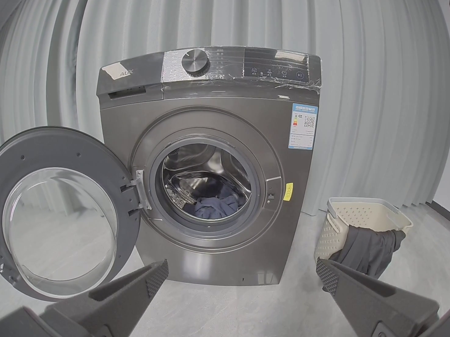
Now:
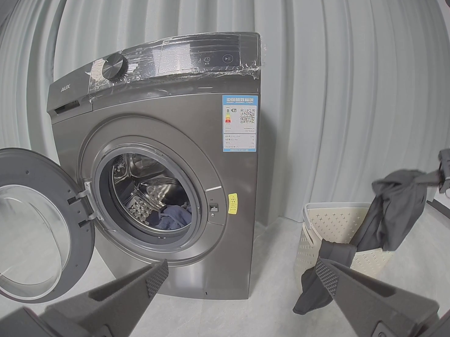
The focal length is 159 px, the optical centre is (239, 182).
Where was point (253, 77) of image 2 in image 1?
[316, 92]
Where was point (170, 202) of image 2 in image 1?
[202, 195]
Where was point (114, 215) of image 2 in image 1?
[163, 204]
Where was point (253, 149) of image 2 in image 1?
[310, 148]
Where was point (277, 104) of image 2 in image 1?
hidden
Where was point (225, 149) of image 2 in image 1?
[289, 146]
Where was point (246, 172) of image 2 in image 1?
[302, 165]
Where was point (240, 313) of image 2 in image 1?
[272, 297]
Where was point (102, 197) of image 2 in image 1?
[155, 185]
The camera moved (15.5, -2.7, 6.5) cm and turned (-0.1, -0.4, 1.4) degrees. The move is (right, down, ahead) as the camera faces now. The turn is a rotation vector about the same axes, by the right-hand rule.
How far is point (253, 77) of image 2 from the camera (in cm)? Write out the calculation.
In image 1: (316, 92)
Lens distortion: too large to triangulate
Depth by eye ≈ 25.8 cm
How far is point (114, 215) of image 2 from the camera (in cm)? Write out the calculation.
In image 1: (163, 204)
Lens distortion: too large to triangulate
Depth by eye ≈ 41.7 cm
